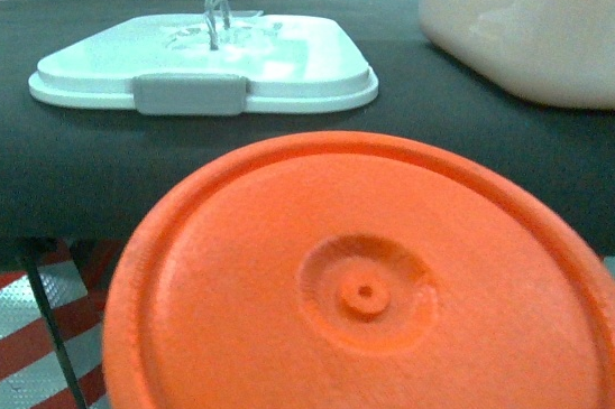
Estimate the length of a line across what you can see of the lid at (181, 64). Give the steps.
Actual size ≈ 21.5 cm
Edge pixels: (38, 64), (367, 64)
Size in the image = 367 − 38 = 329 px
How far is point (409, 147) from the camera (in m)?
0.07
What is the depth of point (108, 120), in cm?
27.0
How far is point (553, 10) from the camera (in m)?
0.24
